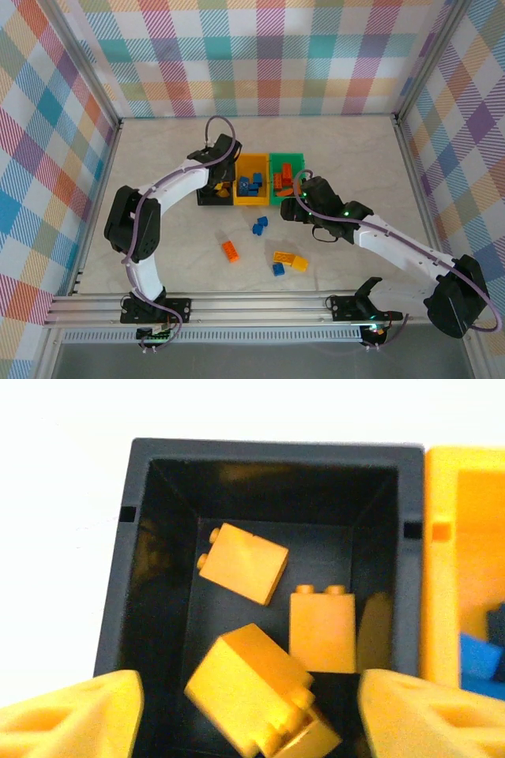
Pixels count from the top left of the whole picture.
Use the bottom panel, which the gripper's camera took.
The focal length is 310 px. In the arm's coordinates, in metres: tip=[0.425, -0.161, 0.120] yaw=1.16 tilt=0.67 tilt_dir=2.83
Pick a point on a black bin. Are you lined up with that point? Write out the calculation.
Black bin: at (276, 450)
Where the gripper would land if it went straight down: (257, 671)
Offset right in the picture ≈ 0.009 m
Offset up in the picture ≈ 0.089 m
Picture right, in the arm's axes = (cos(yaw), sin(yaw)) = (cos(1.16), sin(1.16)) = (0.399, 0.917)
Picture up, in the arm's axes = (-sin(yaw), cos(yaw)) = (-0.917, 0.399)
Move = offset right * picture right + offset up * picture up = 0.009 * (0.399, 0.917) + 0.089 * (-0.917, 0.399) = (-0.078, 0.044) m
Goal = tip + move = (0.425, -0.161) + (-0.078, 0.044) = (0.347, -0.117) m
Length of the move = sqrt((-0.078)^2 + 0.044^2) = 0.090 m
Lined up (within 0.02 m)? 0.090 >= 0.02, so no
